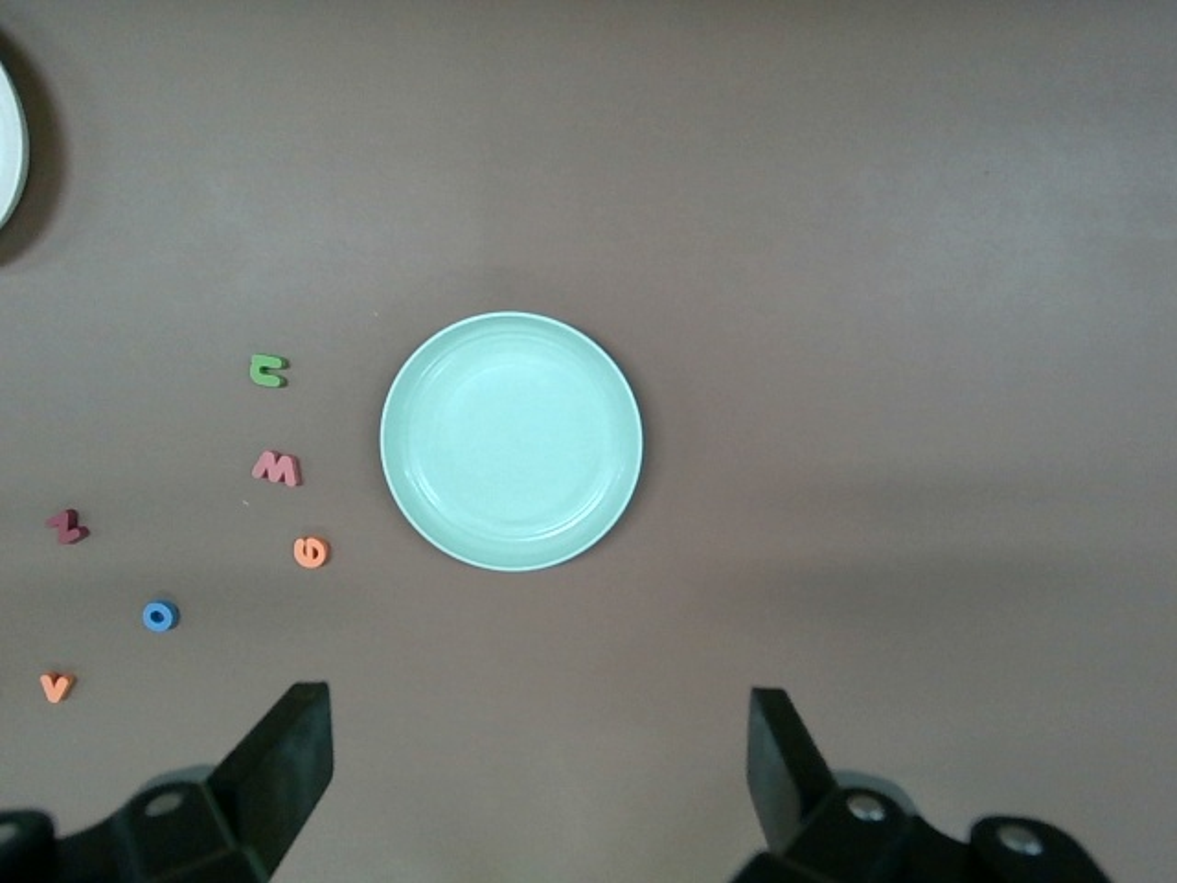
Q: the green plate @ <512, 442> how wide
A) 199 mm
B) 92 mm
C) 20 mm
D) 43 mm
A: A)
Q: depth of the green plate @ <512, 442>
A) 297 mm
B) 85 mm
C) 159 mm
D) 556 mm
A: D)
